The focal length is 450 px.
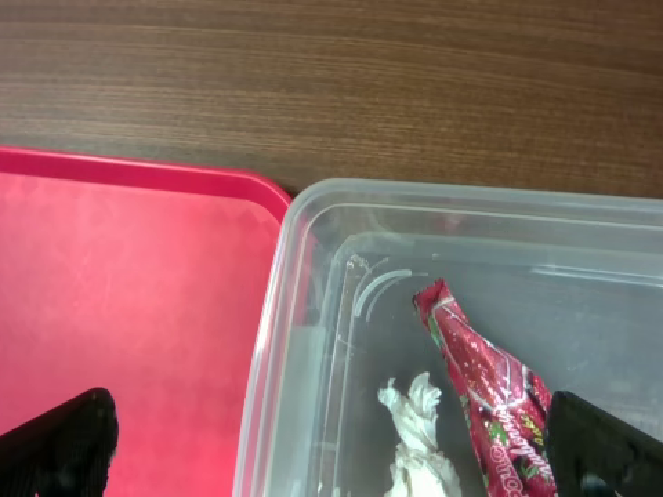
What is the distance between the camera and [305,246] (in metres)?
0.158

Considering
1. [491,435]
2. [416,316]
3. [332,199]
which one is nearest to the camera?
[332,199]

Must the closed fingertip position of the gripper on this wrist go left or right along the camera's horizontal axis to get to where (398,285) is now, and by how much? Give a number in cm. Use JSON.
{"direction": "right", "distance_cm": 3.7}

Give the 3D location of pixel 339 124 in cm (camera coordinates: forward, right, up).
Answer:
(26.9, 0.5, 7.4)

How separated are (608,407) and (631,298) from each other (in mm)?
56

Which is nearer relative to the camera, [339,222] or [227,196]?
[339,222]

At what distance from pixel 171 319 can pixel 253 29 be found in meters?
0.189

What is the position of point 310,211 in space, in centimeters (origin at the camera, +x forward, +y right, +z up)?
(15.5, -0.7, 1.3)

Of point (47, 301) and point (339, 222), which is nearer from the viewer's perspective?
point (339, 222)

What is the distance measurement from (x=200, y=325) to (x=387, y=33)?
0.682 ft

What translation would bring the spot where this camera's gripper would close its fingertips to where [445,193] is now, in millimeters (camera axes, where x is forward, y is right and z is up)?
(54, 38, 53)

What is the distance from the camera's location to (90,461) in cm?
8.6

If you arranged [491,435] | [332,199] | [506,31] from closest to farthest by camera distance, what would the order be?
[332,199] → [491,435] → [506,31]

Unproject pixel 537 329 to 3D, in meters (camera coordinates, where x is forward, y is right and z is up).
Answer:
(0.231, 0.107, -0.042)

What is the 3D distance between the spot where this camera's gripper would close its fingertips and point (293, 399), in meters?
0.072

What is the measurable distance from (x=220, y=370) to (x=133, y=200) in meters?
0.117

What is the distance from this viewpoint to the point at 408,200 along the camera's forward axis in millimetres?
153

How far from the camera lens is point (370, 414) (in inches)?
9.32

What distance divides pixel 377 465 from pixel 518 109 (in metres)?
0.211

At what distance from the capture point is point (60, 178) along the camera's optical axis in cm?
28.4

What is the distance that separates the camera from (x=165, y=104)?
0.286 meters

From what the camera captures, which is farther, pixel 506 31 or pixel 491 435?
pixel 506 31

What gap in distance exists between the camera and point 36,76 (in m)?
0.303

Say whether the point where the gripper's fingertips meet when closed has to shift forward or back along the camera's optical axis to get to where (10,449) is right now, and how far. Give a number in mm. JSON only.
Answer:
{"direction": "back", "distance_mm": 29}

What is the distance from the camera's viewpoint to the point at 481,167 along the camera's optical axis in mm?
253

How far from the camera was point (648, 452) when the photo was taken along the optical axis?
67 mm

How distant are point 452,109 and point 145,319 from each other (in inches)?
8.58
